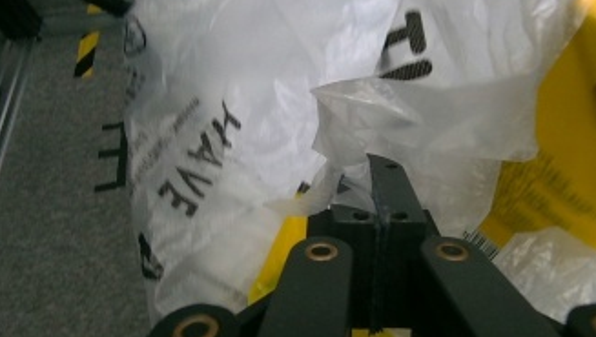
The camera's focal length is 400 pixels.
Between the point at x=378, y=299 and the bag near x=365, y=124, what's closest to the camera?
the point at x=378, y=299

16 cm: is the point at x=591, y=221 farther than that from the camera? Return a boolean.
false

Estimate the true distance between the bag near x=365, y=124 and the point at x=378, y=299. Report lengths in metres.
Estimated: 0.046 m.

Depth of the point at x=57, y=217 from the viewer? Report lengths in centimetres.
Estimated at 91.1 cm.

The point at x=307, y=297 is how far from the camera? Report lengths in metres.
It's 0.061 m away.

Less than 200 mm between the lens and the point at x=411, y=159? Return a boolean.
true

